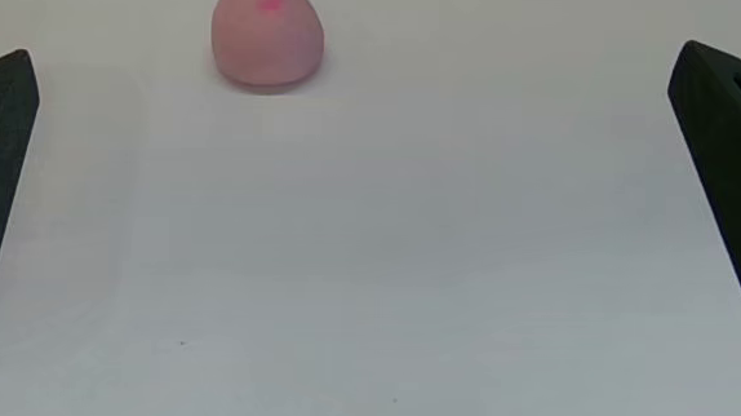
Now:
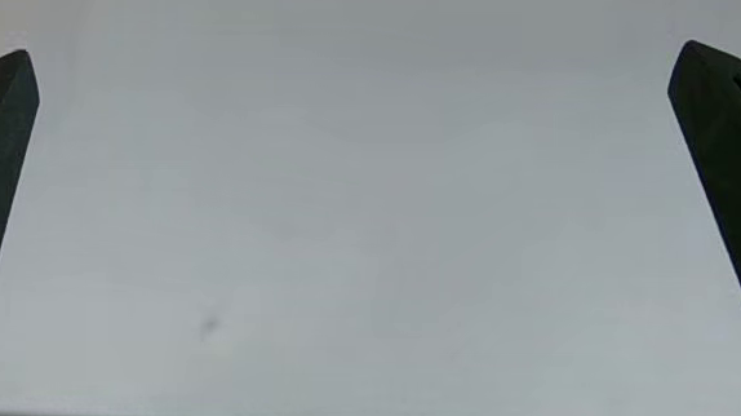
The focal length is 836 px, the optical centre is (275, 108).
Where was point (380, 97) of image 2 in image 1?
[412, 282]
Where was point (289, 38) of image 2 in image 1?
[319, 233]
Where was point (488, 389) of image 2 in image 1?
out of view
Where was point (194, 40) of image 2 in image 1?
[228, 241]
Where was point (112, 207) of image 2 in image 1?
[151, 403]
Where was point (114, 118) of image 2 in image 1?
[152, 316]
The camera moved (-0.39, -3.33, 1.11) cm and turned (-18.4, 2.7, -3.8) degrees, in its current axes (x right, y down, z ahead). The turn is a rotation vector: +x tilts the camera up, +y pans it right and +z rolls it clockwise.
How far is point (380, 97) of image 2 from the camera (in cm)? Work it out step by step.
Same point in image 1: (412, 282)
Lens distortion: small
Corrected for the turn = (412, 282) rotated by (18.4, -2.7, 3.8) degrees = (367, 18)
Parallax in y = 18 - 97 = -79 px
Pixels from centre = 18 - 108 = -90 px
Depth = (focal length · move down - pixels from centre · move ahead) / parallax = (836 · (-3.33) - (-90) · 1.11) / (-79) = (-2783.88 - (-99.9)) / (-79) = -2683.98 / (-79) = 34.0 cm
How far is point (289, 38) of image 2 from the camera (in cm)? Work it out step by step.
Same point in image 1: (319, 233)
Lens distortion: small
Corrected for the turn = (319, 233) rotated by (18.4, -2.7, 3.8) degrees = (280, -36)
Parallax in y = -36 - 38 = -74 px
Pixels from centre = -36 - 108 = -144 px
Depth = (focal length · move down - pixels from centre · move ahead) / parallax = (836 · (-3.33) - (-144) · 1.11) / (-74) = (-2783.88 - (-159.84)) / (-74) = -2624.04 / (-74) = 35.5 cm
